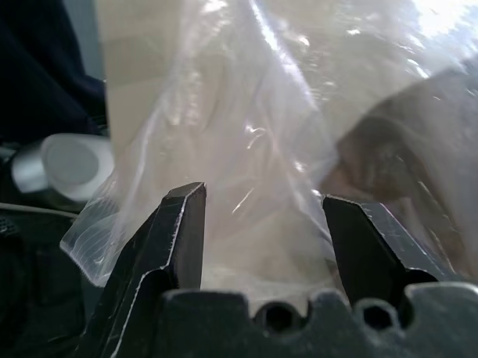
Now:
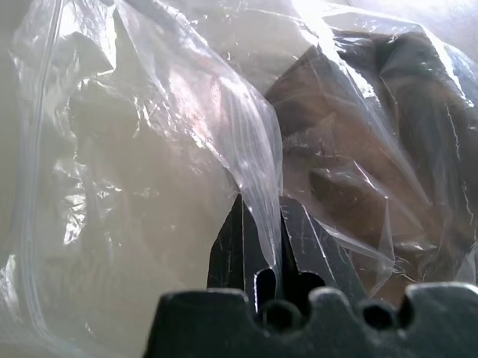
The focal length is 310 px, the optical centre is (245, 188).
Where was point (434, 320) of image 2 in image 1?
on the gripper
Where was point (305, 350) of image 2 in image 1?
on the gripper
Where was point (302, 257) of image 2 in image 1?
on the gripper
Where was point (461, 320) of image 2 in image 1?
on the gripper
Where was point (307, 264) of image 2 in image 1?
on the gripper
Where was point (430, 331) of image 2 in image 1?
on the gripper
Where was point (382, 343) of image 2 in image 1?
on the gripper
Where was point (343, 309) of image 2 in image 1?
on the gripper
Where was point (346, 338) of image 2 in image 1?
on the gripper
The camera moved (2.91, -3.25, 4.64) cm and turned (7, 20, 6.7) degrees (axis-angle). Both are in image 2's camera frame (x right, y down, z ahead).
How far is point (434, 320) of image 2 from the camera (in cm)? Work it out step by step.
In image 1: it moves with the camera, so can't triangulate
Depth by eye ≈ 5.3 cm
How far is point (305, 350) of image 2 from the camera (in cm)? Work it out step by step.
In image 1: it moves with the camera, so can't triangulate
Depth by eye ≈ 5.0 cm
